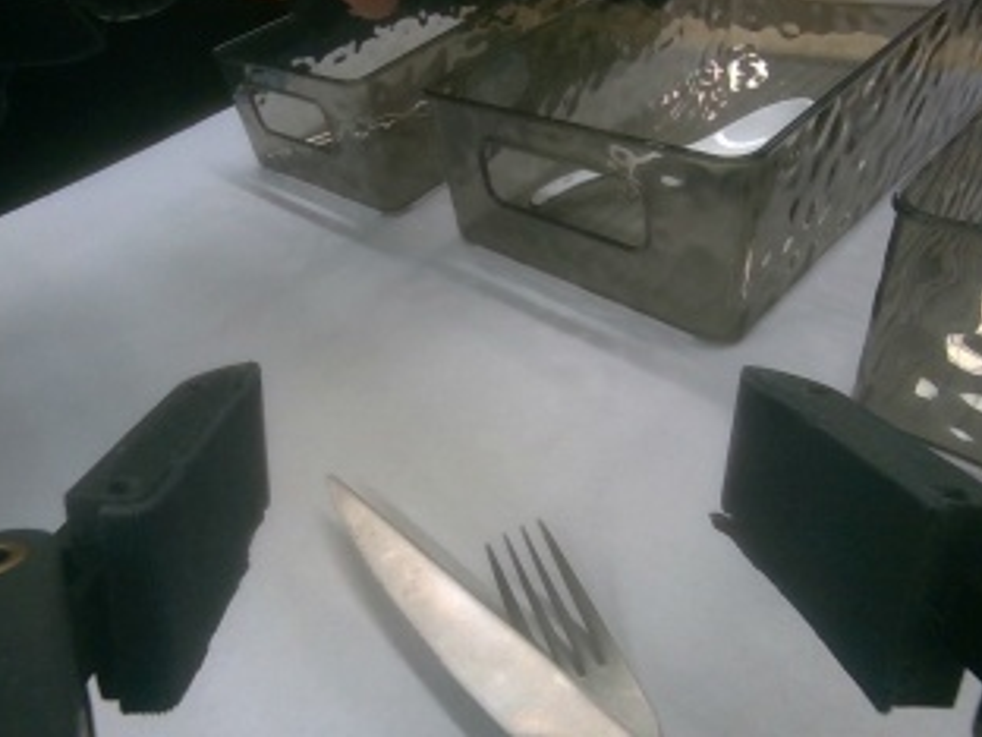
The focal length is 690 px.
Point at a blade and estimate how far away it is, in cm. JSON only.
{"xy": [511, 678], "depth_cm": 16.8}
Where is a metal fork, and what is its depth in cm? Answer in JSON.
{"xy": [571, 634], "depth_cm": 18.3}
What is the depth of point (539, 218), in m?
0.284
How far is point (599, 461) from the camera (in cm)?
22.7
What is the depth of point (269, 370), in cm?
29.9
